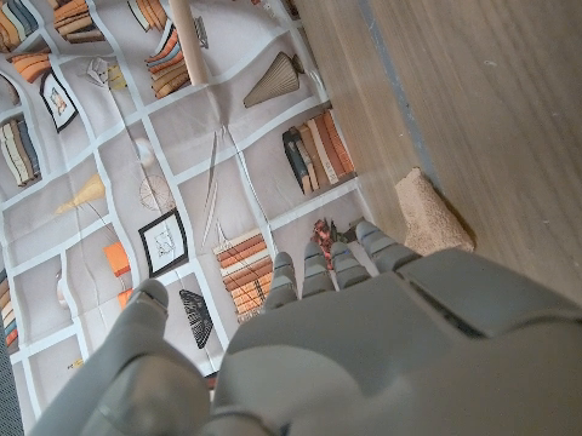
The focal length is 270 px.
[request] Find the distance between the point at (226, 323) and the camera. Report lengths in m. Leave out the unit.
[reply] 0.516
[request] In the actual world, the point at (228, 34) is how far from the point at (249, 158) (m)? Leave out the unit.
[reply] 0.252
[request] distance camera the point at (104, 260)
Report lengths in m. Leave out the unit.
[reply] 0.550
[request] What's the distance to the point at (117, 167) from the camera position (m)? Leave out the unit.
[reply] 0.553
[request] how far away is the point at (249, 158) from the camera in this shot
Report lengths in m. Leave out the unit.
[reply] 0.543
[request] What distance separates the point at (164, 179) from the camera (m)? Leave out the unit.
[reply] 0.550
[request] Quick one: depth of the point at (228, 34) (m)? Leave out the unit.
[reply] 0.571
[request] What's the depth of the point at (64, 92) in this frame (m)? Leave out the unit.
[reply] 0.581
